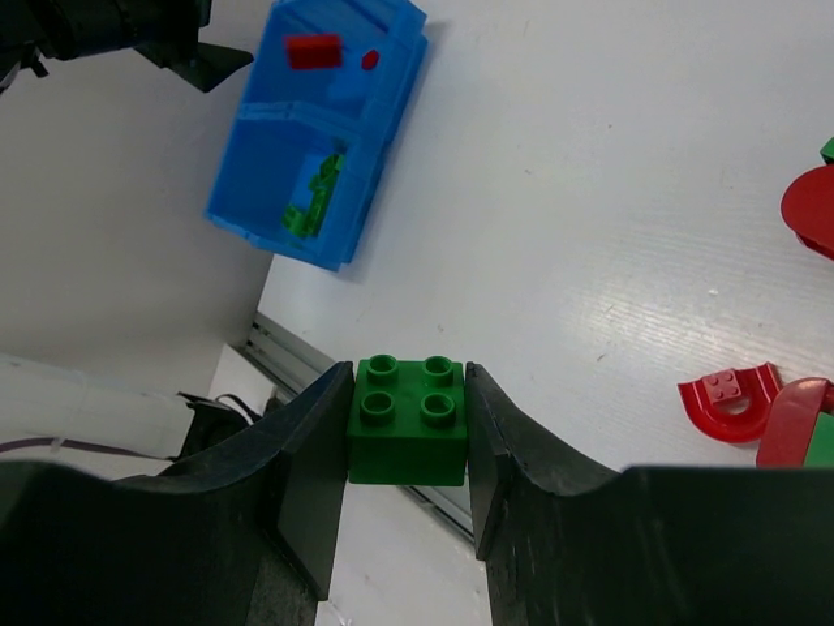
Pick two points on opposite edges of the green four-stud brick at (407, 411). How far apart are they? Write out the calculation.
True size ≈ 3.6 cm
Edge pixels: (406, 484), (409, 360)
Size in pixels = √((409 − 406)² + (484 − 360)²) = 124 px
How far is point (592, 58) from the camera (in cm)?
41.6
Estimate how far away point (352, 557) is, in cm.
49.3
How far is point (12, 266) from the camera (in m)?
0.616
